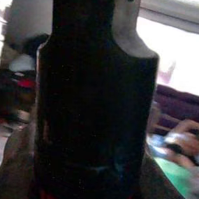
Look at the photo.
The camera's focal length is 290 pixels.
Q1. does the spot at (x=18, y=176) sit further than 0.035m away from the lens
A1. yes

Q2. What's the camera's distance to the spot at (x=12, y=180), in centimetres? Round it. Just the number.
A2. 6

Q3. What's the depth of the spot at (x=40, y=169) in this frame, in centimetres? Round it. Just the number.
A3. 6

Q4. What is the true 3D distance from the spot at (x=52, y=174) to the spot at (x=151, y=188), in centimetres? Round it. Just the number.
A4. 2

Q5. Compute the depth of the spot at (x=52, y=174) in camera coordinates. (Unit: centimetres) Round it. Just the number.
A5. 6

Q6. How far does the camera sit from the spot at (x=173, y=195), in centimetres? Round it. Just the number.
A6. 6

